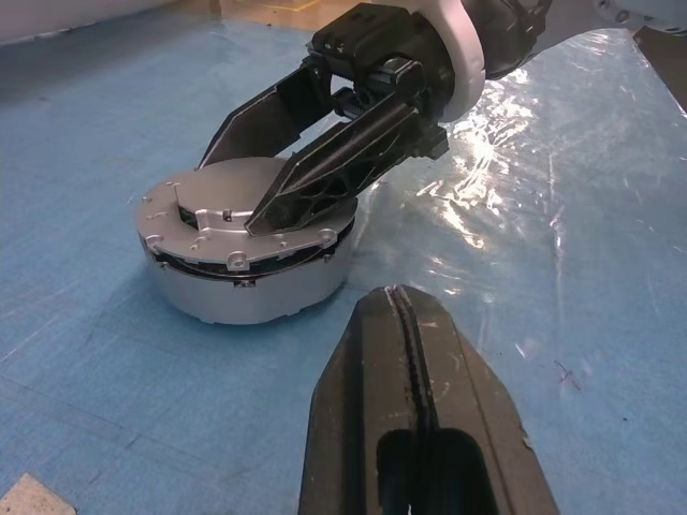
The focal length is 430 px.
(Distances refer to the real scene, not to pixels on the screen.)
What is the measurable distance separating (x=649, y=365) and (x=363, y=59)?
0.558 feet

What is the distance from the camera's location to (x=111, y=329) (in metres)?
0.18

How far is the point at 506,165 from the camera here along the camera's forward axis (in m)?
0.30

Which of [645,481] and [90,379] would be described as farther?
[90,379]

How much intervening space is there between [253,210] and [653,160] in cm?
31.5

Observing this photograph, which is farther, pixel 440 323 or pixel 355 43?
pixel 355 43

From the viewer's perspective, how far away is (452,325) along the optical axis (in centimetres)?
7.8

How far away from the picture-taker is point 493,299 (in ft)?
0.65

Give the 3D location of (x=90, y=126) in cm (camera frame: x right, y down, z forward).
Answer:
(-19.8, -10.6, 32.7)

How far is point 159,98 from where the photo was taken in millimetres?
372

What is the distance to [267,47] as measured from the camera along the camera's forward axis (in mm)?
493

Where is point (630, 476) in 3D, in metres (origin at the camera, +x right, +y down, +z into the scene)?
(0.095, 0.072, 0.136)

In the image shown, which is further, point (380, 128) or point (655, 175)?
point (655, 175)

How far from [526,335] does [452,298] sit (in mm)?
35

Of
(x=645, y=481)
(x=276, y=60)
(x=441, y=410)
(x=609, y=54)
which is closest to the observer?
(x=441, y=410)

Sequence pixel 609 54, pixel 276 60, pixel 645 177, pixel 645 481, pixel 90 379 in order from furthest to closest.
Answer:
pixel 609 54, pixel 276 60, pixel 645 177, pixel 90 379, pixel 645 481

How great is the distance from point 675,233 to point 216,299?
0.844ft

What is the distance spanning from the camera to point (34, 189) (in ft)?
0.84

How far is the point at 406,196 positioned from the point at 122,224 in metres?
0.17

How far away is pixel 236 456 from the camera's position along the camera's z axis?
13.9 cm

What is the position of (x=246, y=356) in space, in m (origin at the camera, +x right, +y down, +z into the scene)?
(-0.039, 0.039, 0.170)

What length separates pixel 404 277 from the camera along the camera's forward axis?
20.7 cm

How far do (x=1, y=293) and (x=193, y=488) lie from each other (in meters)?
0.14
